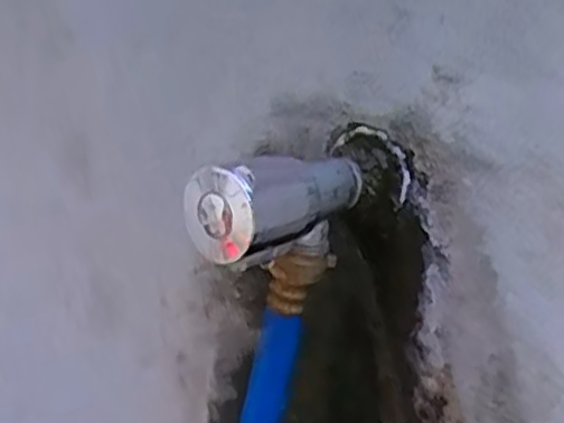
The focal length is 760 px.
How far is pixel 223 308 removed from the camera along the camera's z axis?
38.4cm

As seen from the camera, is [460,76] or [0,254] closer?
[460,76]

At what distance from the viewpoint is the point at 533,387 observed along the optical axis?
10.96 inches

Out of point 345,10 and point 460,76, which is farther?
point 345,10

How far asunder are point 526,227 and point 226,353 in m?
0.18

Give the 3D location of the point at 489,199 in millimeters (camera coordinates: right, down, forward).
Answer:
(73, -4, 266)

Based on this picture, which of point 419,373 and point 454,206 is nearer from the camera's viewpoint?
point 454,206

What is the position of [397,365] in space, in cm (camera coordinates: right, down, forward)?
(4.8, 6.4, 31.3)

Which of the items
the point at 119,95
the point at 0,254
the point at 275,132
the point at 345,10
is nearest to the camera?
the point at 345,10

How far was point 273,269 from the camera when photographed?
0.900 ft

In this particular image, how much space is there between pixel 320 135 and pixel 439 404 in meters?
0.12

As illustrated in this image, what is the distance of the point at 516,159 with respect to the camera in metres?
0.26

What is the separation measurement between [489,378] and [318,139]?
0.377 feet

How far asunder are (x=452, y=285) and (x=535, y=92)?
81mm

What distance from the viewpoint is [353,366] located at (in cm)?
33.6

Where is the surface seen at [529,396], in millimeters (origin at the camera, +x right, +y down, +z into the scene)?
(92, 69, 281)

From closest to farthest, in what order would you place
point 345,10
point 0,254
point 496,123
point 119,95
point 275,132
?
1. point 496,123
2. point 345,10
3. point 275,132
4. point 119,95
5. point 0,254

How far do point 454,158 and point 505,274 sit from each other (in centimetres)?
4.5

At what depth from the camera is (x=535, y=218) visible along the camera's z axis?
25.7 centimetres

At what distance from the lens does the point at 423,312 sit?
0.977 ft

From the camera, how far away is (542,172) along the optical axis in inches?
9.91

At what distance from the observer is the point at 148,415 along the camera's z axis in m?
0.46
